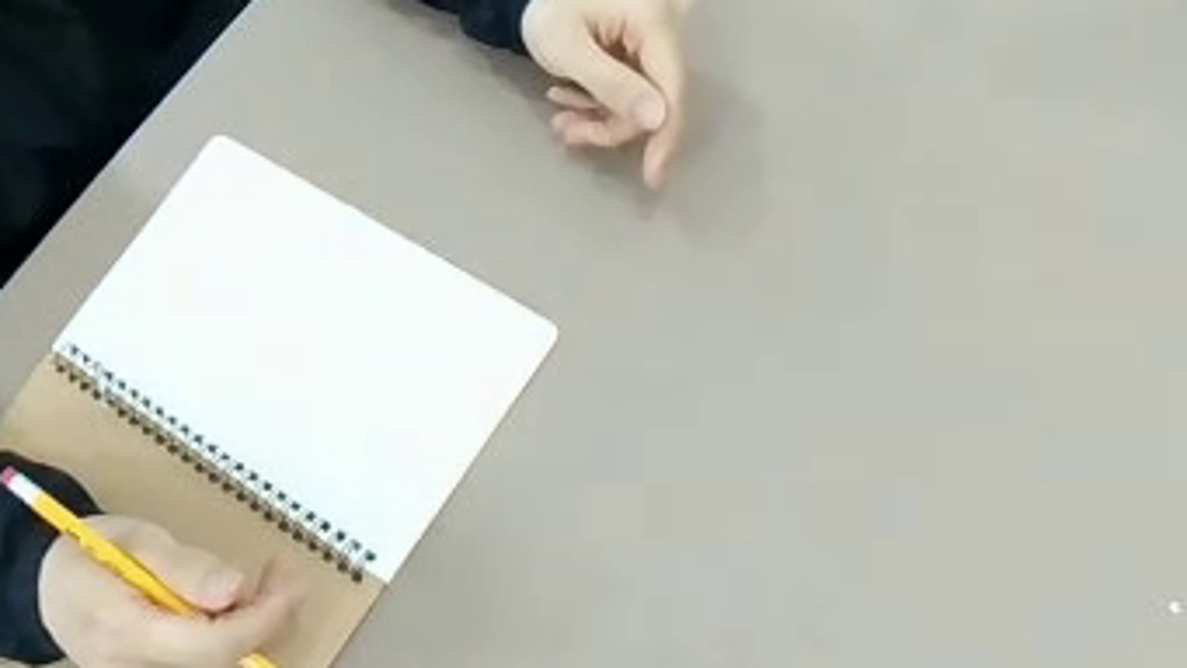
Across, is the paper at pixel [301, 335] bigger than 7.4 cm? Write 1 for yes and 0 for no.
1
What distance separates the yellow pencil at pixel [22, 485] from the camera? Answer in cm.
52.7 cm.
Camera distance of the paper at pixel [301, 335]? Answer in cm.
59.1 cm.
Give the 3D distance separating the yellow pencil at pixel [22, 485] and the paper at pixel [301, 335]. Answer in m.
0.149 m.
